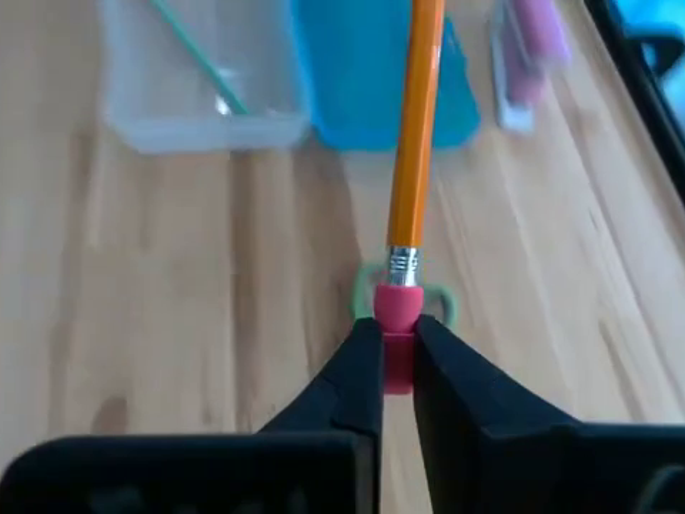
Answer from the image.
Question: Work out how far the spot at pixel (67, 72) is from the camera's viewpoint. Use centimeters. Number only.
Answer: 34.1

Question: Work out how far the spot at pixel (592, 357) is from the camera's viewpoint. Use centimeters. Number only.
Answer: 33.4

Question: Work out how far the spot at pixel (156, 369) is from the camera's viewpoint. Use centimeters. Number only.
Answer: 26.5

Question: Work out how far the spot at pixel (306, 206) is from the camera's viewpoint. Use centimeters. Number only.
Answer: 33.6

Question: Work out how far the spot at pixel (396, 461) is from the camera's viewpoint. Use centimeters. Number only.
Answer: 27.3

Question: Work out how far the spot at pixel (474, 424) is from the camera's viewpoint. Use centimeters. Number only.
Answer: 6.1

